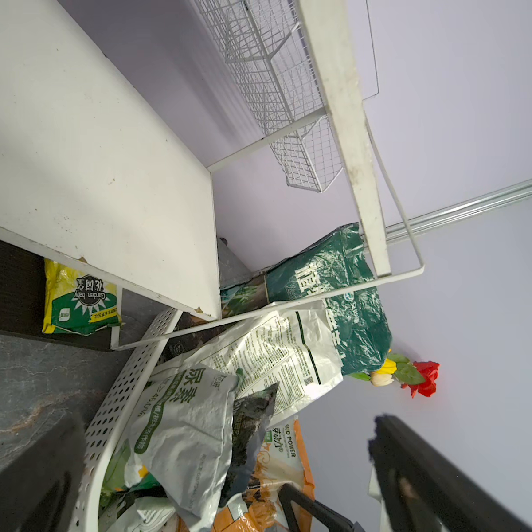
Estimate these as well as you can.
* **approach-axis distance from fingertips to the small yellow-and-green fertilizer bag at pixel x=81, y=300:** 23.0cm
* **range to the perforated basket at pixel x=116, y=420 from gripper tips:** 25.9cm
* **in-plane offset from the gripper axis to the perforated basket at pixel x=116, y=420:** left: 11.1cm / down: 18.5cm
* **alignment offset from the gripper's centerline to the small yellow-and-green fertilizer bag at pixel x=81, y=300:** left: 16.7cm / down: 10.6cm
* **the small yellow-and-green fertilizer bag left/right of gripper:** left
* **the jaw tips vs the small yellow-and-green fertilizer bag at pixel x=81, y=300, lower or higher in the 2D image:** lower
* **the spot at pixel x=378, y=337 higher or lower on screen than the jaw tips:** higher
